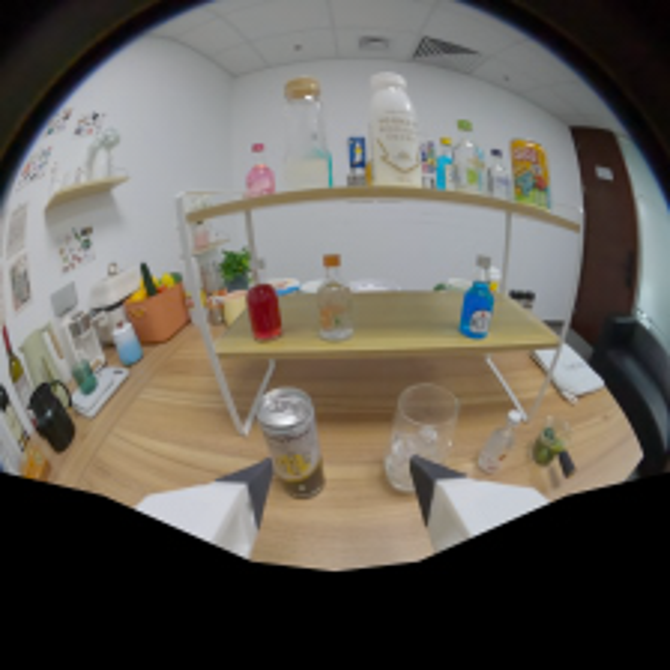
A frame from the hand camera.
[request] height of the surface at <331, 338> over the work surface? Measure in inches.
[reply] 6 inches.
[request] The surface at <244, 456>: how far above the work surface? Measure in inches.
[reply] 0 inches.
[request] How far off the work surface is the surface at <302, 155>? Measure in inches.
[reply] 14 inches.
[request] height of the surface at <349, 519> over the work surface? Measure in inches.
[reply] 0 inches.
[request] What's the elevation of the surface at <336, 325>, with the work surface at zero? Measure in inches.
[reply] 7 inches.
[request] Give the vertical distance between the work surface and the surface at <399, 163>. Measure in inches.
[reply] 14 inches.
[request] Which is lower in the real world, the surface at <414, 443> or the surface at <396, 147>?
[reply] The surface at <414, 443>.
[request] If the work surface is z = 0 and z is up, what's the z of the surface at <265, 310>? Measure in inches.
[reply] 8 inches.
